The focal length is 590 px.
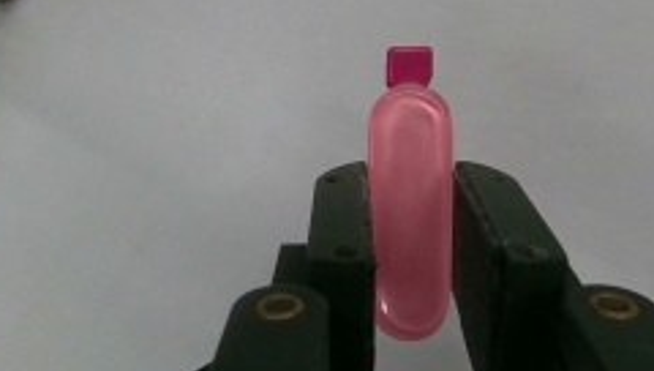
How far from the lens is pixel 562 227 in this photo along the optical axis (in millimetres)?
139

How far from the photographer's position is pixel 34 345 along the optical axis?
160mm

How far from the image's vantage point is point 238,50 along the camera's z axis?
0.160 metres

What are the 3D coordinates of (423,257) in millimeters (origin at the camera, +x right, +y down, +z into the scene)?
(16, 12, 96)

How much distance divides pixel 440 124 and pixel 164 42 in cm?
10.0

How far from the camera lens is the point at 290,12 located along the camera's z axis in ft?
0.522

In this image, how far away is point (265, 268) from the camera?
0.495ft

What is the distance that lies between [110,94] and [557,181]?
0.120 m

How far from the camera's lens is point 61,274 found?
0.161m

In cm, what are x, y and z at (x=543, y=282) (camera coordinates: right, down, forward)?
(2.7, 1.2, 7.3)

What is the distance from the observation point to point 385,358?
0.468 feet

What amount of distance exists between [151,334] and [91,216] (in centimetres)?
3.5

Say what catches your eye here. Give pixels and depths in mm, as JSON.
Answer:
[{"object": "darker pink cap", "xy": [410, 66], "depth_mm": 95}]

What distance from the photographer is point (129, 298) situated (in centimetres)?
15.7

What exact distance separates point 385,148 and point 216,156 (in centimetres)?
7.4

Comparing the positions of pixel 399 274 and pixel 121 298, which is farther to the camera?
pixel 121 298

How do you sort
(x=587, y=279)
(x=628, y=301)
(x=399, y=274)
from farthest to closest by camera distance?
(x=587, y=279)
(x=399, y=274)
(x=628, y=301)

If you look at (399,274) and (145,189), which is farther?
(145,189)
